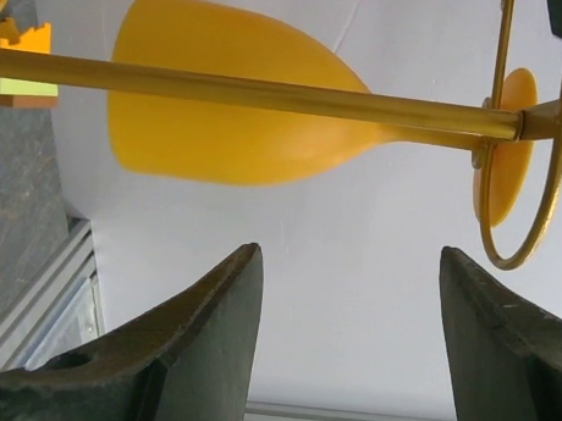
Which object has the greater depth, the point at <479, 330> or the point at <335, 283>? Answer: the point at <335, 283>
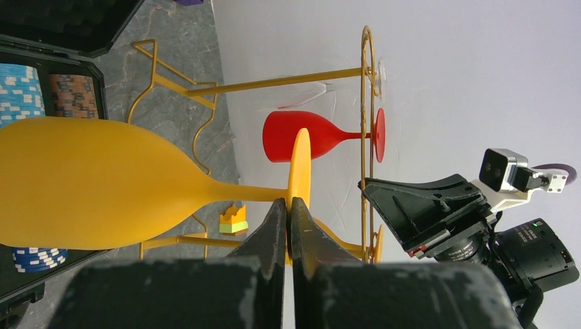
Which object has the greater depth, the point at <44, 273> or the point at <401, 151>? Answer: the point at <401, 151>
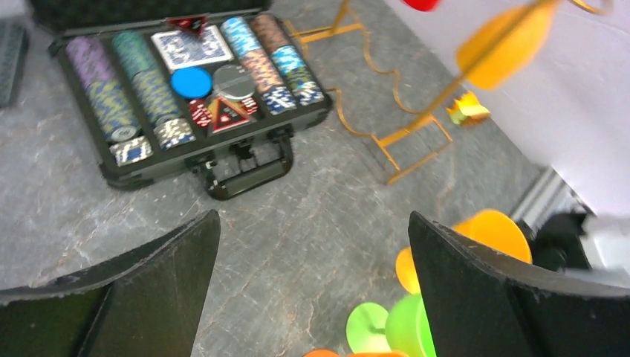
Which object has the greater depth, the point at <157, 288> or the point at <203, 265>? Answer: the point at <203, 265>
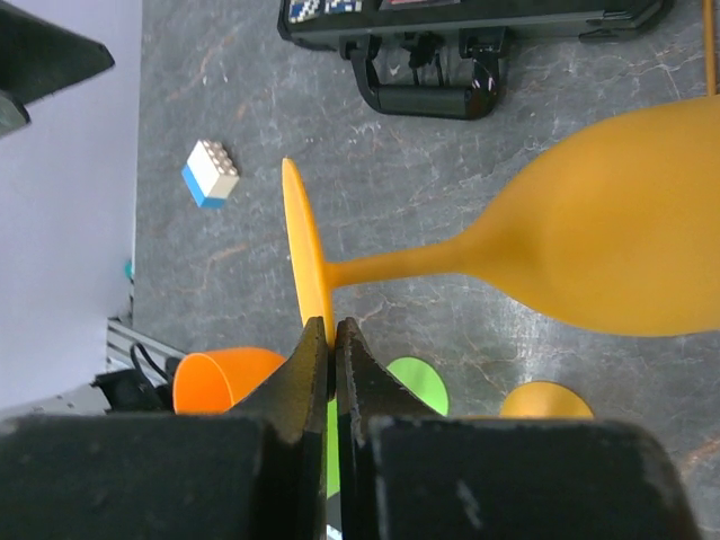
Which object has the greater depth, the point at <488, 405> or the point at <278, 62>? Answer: the point at <278, 62>
